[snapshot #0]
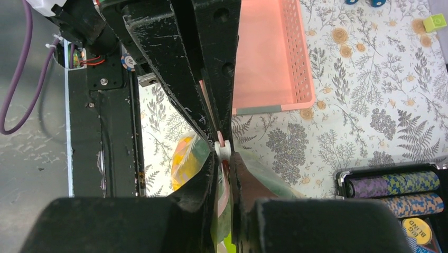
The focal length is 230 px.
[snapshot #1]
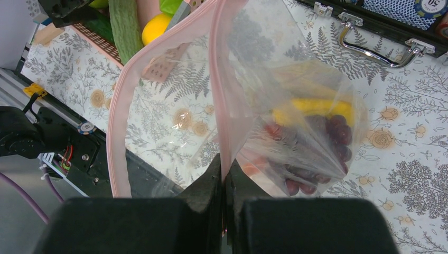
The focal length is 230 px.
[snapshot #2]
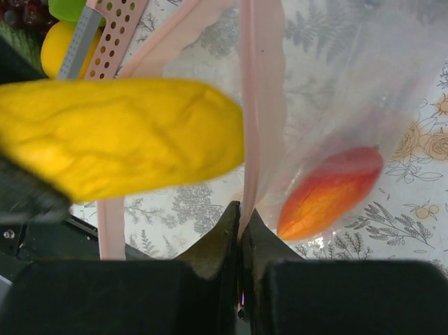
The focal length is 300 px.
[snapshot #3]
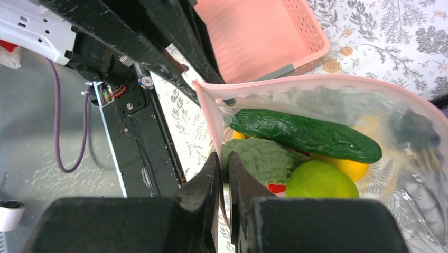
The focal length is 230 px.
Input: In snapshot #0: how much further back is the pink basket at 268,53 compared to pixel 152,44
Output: ~40.0 centimeters
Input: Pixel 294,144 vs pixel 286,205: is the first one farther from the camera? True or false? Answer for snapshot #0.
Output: True
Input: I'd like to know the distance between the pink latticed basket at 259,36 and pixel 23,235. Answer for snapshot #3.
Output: ~70.4 centimeters
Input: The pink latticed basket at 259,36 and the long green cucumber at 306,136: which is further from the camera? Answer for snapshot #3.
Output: The pink latticed basket
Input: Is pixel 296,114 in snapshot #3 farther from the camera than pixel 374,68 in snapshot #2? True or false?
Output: False
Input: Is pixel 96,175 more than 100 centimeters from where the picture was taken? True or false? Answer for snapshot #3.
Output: False
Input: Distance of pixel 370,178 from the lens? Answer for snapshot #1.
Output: ~34.1 centimeters
